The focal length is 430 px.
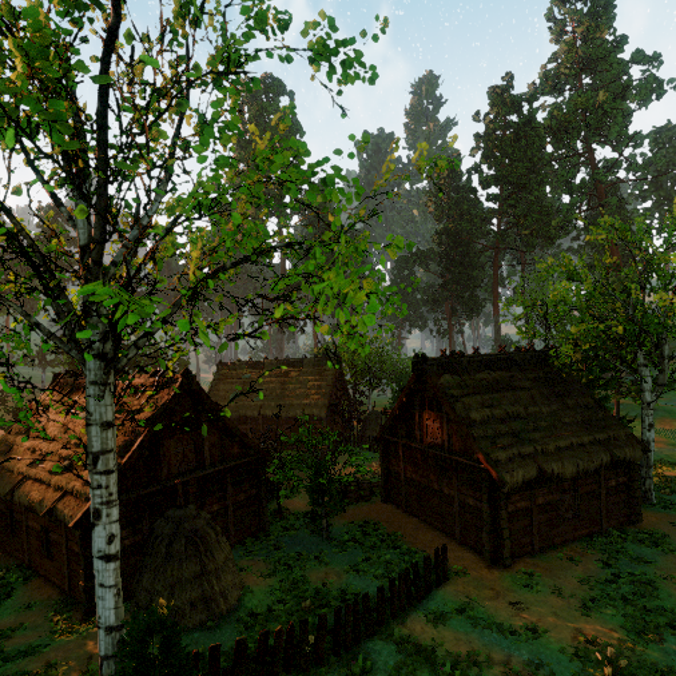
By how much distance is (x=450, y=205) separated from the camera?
69015mm

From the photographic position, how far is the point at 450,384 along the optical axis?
1905 centimetres

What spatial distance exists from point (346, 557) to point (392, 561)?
6.23ft

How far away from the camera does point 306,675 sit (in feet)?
33.8

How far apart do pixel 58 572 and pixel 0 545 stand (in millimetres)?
6710

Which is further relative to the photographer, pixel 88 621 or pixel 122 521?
pixel 122 521

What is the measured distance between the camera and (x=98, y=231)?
7.60m

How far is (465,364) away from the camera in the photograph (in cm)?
2053

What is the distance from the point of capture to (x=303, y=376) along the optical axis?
3892 cm

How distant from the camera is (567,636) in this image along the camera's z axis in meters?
12.1

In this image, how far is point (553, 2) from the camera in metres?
63.7

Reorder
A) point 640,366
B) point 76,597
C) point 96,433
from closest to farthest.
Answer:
point 96,433, point 76,597, point 640,366

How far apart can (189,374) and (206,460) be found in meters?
3.91

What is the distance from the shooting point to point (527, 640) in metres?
11.9

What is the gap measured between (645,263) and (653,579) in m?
14.4

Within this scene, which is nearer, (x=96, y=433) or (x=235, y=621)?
(x=96, y=433)

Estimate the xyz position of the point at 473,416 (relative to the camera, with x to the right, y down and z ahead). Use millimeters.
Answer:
(5537, 3277, 17850)

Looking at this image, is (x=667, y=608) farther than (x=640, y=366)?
No

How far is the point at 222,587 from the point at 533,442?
13.0 metres

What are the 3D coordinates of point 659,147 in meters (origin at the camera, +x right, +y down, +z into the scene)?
(50.59, -29.83, 72.96)

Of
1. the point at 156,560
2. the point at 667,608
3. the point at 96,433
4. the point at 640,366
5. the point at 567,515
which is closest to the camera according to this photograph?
the point at 96,433

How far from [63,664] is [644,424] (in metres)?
25.3

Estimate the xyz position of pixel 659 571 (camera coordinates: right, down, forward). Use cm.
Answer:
(1135, 832, 1549)
